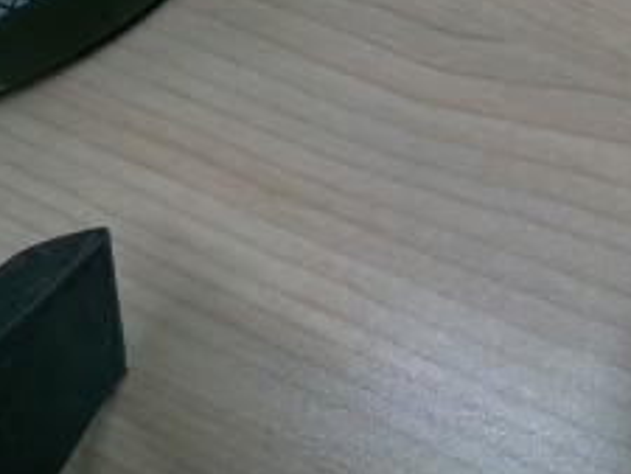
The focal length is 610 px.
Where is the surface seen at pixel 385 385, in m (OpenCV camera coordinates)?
(0.011, 0.022, 0.093)

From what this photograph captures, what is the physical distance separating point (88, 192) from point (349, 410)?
0.059 metres

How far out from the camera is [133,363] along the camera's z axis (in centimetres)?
9.7

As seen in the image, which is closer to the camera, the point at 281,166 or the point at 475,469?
the point at 475,469

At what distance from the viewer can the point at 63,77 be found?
0.119 metres

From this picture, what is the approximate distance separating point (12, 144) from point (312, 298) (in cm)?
6.3

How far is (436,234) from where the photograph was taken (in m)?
0.101

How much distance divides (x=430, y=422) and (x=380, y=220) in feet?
0.110

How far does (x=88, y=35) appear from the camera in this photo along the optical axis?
11.5cm

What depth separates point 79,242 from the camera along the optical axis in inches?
3.02

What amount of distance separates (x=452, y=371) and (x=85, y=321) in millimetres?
52

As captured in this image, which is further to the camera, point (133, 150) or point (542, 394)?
point (133, 150)

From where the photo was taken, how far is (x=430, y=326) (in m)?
0.096

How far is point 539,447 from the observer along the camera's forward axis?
0.087 meters

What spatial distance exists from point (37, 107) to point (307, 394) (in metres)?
0.074

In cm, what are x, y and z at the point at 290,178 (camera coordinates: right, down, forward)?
(-0.4, -1.0, 10.8)

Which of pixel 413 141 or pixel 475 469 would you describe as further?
pixel 413 141

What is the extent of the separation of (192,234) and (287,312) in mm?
22

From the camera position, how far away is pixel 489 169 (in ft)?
0.345

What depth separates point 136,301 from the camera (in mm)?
101

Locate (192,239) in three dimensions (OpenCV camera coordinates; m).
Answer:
(-0.021, 0.000, 0.105)
